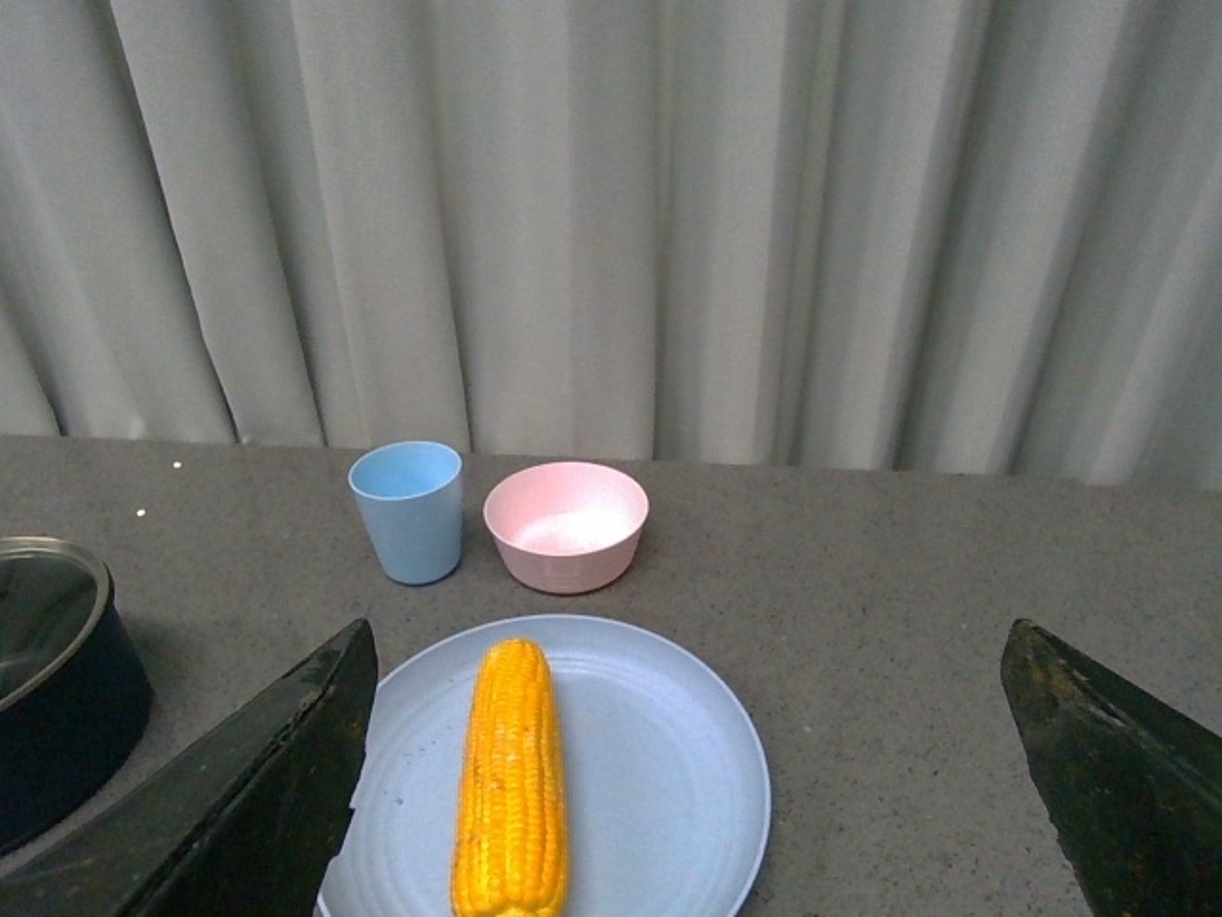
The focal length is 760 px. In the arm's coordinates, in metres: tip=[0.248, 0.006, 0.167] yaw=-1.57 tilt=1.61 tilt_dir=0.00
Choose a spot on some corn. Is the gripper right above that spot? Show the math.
Corn: at (510, 774)
Where the gripper would land: below the image
Offset right in the image ≈ -0.061 m
Offset up in the image ≈ 0.166 m
Image right, in the arm's axes = (cos(yaw), sin(yaw)) = (cos(-1.57), sin(-1.57)) = (0.001, -1.000)
Image up, in the arm's axes = (-sin(yaw), cos(yaw)) = (1.000, 0.001)
Move = offset right × image right + offset up × image up = -0.061 × (0.001, -1.000) + 0.166 × (1.000, 0.001) = (0.166, 0.061) m
Target = tip + move = (0.248, 0.006) + (0.166, 0.061) = (0.414, 0.067) m
Length of the move = √(0.166² + 0.061²) = 0.177 m
Lined up (within 0.02 m)? 0.177 ≥ 0.02, so no
